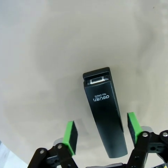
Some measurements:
> Please work out how wide the stapler at [104, 115] is. Round it.
around 0.03 meters
> Depth estimate for the stapler at [104, 115], please. Round it.
around 0.14 meters
